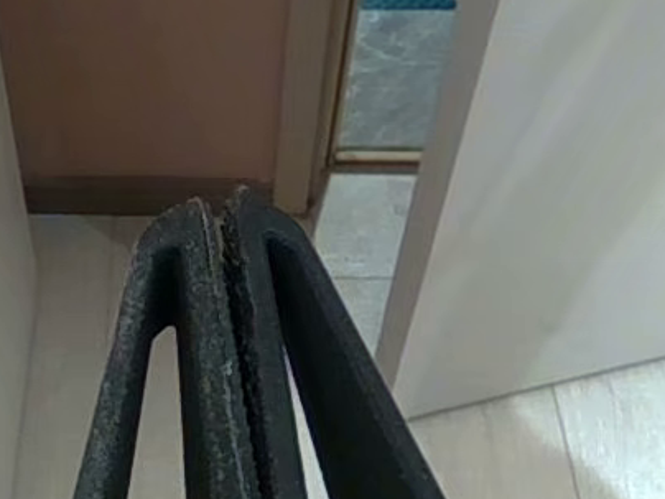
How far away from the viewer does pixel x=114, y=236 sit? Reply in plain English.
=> Roughly 41.2 in.
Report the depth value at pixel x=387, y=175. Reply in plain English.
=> Approximately 45.4 in.
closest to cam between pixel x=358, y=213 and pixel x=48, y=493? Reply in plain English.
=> It's pixel x=48, y=493.
